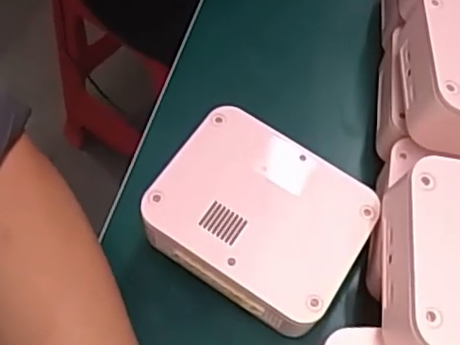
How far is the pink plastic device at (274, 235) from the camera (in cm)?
41.3
